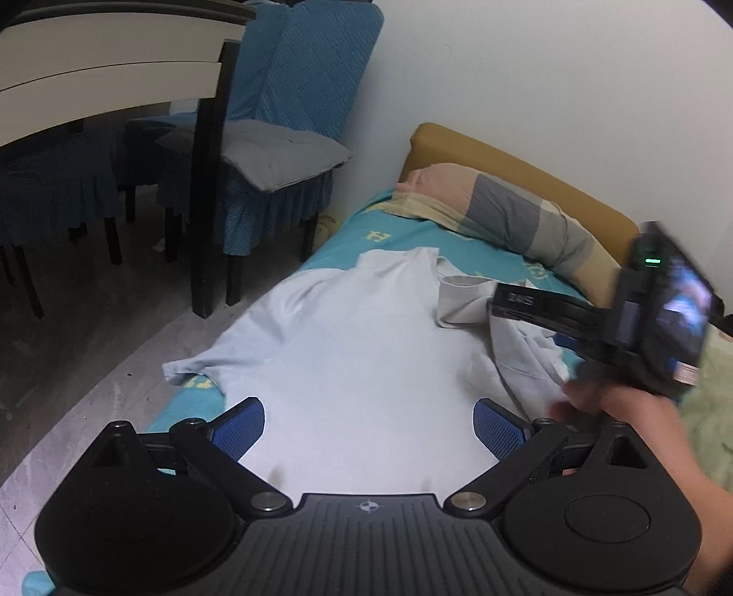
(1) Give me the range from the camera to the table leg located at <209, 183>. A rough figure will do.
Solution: About 68 cm.
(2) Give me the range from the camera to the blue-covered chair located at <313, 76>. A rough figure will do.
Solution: About 87 cm.
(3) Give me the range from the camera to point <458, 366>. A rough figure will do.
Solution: About 35 cm.
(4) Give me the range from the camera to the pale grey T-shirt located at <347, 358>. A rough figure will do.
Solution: About 32 cm.
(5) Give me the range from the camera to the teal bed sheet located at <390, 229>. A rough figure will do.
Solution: About 60 cm.
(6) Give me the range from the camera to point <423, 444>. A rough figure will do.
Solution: About 27 cm.
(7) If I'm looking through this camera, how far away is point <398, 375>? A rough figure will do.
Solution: About 32 cm.
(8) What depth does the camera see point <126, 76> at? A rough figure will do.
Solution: About 31 cm.
